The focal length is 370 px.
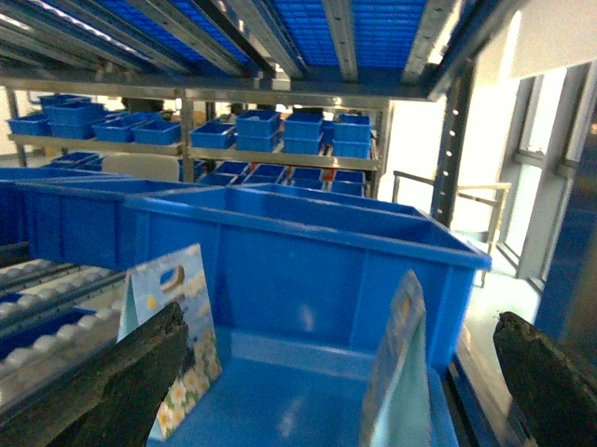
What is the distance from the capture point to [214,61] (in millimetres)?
892

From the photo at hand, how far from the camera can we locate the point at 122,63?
3.275 feet

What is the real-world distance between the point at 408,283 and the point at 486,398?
0.626 ft

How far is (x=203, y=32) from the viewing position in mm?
750

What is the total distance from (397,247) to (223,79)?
81.1 cm

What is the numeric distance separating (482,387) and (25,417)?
0.47 metres

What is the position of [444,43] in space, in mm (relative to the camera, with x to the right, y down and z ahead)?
(264, -361, 710)

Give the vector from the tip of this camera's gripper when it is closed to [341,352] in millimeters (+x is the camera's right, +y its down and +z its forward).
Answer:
(36, 128, 364)

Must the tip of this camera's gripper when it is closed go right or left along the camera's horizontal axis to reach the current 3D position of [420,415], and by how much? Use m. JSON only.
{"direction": "right", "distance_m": 0.073}

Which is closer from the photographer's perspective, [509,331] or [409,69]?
[509,331]

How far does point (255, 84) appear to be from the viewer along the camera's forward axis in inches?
39.87

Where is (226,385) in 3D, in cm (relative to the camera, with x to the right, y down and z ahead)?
(-9.2, 17.7, 43.1)

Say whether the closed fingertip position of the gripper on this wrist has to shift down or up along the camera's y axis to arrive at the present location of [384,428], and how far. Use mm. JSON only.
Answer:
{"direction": "down", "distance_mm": 124}

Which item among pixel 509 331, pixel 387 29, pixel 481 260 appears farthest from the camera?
pixel 387 29

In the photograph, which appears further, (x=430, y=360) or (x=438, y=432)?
(x=430, y=360)

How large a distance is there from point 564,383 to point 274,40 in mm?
764

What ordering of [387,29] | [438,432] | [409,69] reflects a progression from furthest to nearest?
[409,69], [387,29], [438,432]

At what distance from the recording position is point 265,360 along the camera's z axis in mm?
475

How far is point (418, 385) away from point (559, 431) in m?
0.21

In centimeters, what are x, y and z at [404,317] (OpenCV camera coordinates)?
(8.4, 7.3, 32.0)

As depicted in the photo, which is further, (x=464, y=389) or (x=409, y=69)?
(x=409, y=69)

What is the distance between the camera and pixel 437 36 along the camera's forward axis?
0.63 metres

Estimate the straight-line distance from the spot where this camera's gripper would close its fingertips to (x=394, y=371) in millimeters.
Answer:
212

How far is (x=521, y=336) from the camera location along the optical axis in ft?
0.29

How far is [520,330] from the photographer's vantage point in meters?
0.09

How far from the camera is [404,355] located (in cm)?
27.9

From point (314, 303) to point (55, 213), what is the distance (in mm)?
659
